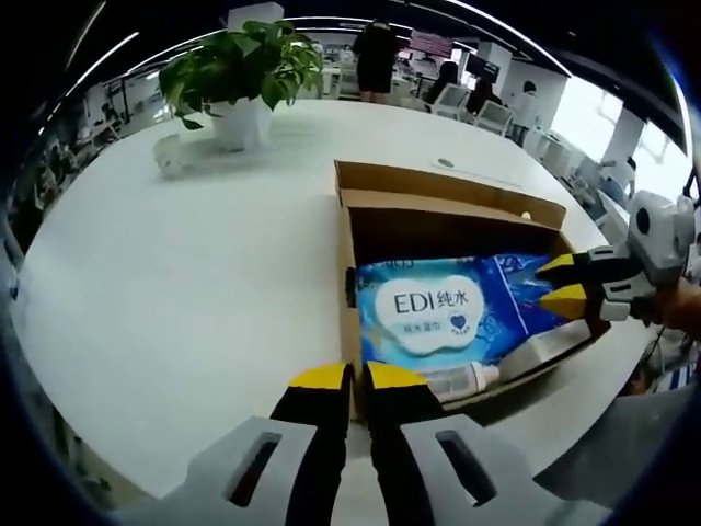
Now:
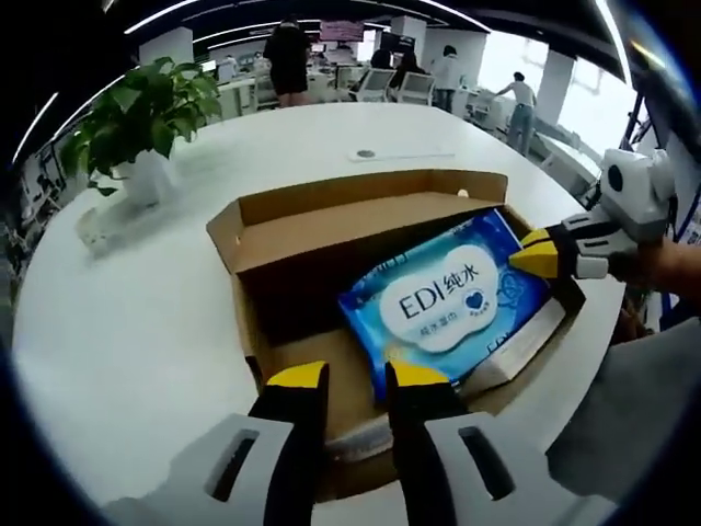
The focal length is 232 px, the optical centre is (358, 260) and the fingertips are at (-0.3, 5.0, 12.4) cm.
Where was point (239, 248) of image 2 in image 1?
[344, 193]
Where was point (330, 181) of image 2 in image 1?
[418, 172]
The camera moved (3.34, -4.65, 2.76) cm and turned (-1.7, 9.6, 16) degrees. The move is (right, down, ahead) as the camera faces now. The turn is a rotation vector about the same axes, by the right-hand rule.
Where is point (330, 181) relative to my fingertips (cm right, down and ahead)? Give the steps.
Same point in image 1: (418, 172)
Lens distortion: too large to triangulate
Depth by eye ≈ 29.8 cm
Right of the camera ≈ -3.9 cm
Down from the camera ≈ -10.6 cm
From the fingertips = (right, down, depth) − fingertips = (-3.9, -10.6, 29.8) − (-0.3, 5.0, 12.4) = (-3.6, -15.6, 17.4) cm
Between the fingers? no
